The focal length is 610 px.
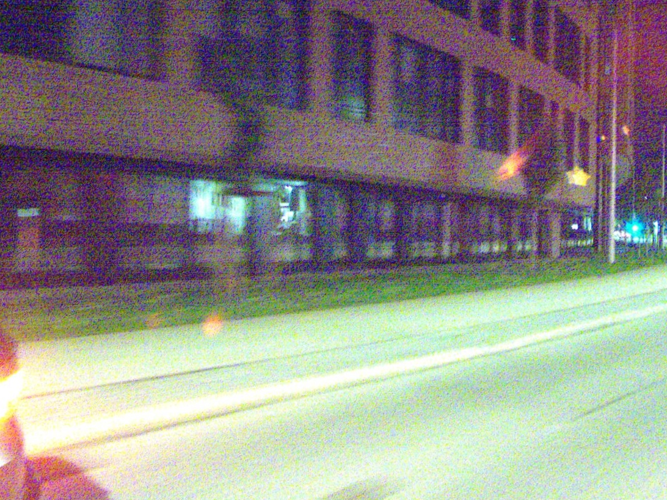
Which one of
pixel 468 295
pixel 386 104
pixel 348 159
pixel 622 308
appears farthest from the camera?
pixel 386 104

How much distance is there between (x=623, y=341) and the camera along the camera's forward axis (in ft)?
28.3

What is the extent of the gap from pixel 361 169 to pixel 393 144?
1.58 m

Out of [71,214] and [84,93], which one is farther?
[71,214]

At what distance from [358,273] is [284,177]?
11.4 feet

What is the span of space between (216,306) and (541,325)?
5199 mm

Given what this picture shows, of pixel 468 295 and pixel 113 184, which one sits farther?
pixel 113 184

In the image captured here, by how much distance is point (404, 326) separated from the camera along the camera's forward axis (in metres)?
8.72

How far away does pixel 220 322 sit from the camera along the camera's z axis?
918cm

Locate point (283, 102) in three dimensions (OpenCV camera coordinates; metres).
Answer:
(-1.27, -3.61, 15.22)

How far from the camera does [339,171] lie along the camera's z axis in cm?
1740

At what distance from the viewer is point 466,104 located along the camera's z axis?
20823mm

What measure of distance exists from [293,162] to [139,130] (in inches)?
164

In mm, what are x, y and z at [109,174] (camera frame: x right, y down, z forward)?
(-5223, -1698, 13972)

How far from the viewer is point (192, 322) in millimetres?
9381

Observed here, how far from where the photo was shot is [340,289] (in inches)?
489

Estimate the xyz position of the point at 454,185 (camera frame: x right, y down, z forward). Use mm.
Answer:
(4315, -2241, 21724)

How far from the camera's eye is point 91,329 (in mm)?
8357

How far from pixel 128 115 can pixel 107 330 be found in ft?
18.0

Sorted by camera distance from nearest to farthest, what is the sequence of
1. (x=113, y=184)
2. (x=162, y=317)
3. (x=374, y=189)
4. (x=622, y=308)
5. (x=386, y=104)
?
(x=162, y=317) → (x=622, y=308) → (x=113, y=184) → (x=386, y=104) → (x=374, y=189)

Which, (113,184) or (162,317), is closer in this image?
(162,317)

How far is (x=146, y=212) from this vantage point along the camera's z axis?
643 inches

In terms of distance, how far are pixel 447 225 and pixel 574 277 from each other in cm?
712
